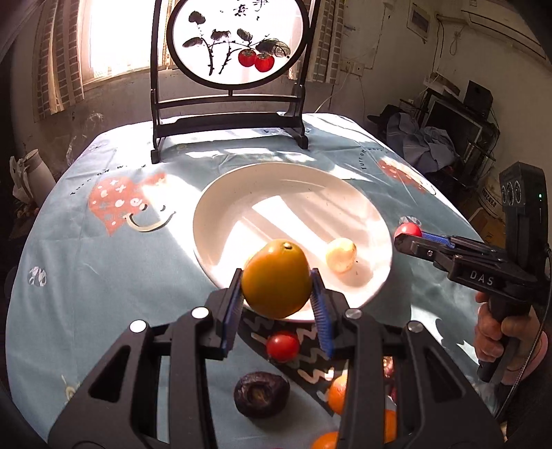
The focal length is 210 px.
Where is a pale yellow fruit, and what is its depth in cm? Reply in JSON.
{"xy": [341, 255], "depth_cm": 22.3}
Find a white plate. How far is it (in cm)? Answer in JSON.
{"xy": [276, 183], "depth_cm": 33.7}
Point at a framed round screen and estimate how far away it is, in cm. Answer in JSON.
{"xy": [238, 41], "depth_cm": 32.5}
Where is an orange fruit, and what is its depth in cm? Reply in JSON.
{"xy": [276, 278], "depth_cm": 9.8}
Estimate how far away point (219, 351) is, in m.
0.063
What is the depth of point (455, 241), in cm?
16.3
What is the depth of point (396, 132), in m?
0.996
